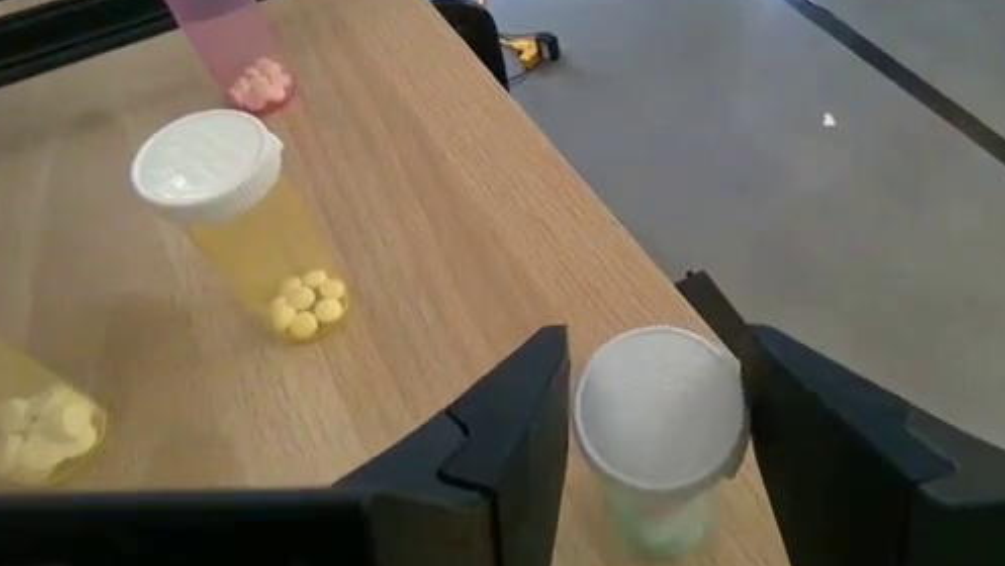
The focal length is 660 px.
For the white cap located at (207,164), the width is 2.6cm.
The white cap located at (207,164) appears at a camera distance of 12.7cm.
